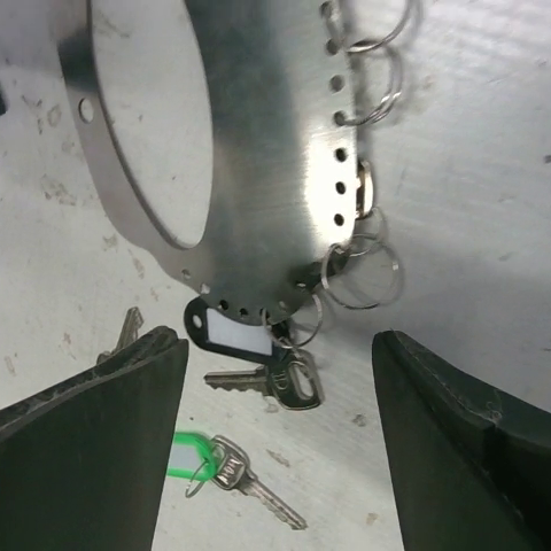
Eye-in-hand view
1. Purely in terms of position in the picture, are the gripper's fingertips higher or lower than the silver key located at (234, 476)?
Higher.
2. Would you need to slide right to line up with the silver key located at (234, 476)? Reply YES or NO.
NO.
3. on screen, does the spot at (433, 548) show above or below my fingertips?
Below.
